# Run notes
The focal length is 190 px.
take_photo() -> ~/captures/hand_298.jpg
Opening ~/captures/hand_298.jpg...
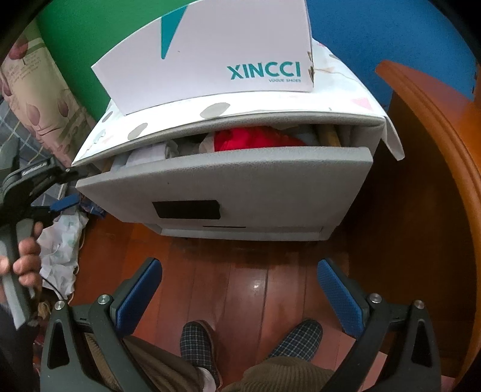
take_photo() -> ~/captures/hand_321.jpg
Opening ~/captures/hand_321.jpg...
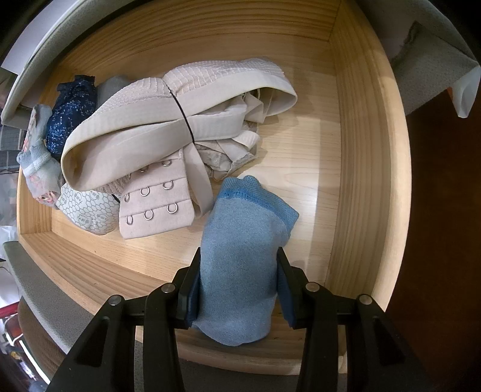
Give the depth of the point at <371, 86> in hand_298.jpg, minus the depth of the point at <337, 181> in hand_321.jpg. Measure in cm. 23.4 cm
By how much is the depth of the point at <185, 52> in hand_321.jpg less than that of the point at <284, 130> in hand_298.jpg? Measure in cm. 7.7 cm
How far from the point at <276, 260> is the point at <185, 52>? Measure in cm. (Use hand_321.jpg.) ~20.1 cm
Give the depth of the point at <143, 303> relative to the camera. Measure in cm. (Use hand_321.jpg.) ~6.7 cm
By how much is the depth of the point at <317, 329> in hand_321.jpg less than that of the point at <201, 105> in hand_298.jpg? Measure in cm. 12.7 cm
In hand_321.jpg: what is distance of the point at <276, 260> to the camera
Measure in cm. ~10.9 cm
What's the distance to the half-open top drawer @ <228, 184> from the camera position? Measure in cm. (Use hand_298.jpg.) ~19.0 cm
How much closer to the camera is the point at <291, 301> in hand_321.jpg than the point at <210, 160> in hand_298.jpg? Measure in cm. 9.8 cm
